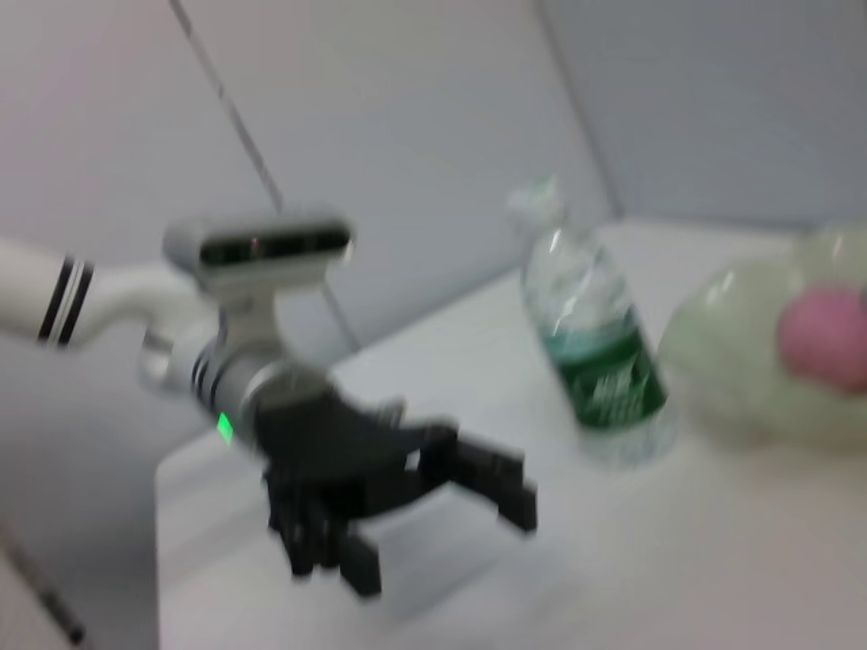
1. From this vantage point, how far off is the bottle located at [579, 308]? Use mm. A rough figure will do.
451 mm
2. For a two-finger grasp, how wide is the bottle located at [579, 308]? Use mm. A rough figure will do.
54 mm
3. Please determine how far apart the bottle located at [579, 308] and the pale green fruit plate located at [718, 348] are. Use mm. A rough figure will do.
114 mm
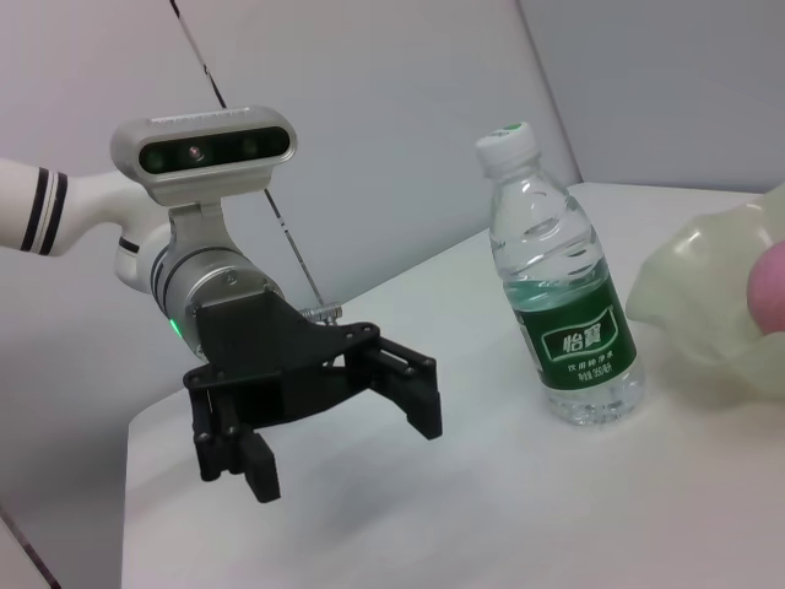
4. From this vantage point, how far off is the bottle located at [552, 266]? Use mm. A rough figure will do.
399 mm
